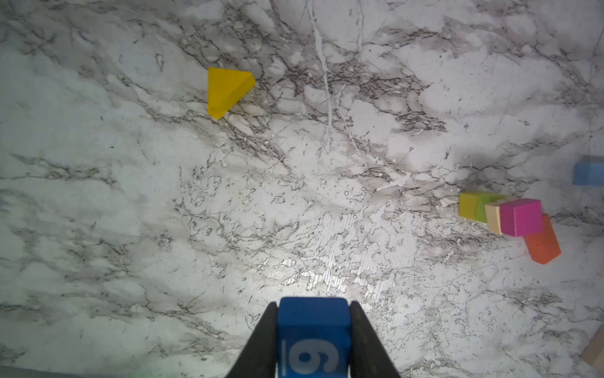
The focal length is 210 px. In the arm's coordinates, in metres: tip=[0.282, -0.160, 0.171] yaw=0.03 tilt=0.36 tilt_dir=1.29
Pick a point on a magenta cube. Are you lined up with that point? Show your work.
Magenta cube: pixel (521, 211)
Going straight down, the gripper lands at: (309, 316)
Offset right in the picture ≈ 0.220 m
Offset up in the picture ≈ 0.021 m
Picture right, in the arm's axes = (cos(yaw), sin(yaw)) = (cos(0.03), sin(0.03)) = (1.000, 0.030)
Picture up, in the arm's axes = (-sin(yaw), cos(yaw)) = (-0.030, 1.000)
Move = offset right × picture right + offset up × picture up = 0.220 × (1.000, 0.030) + 0.021 × (-0.030, 1.000) = (0.219, 0.028) m
Goal = tip + move = (0.282, -0.160) + (0.219, 0.028) = (0.501, -0.132) m
Length of the move = √(0.219² + 0.028²) = 0.221 m
Lined up (within 0.02 m)? 0.221 ≥ 0.02, so no
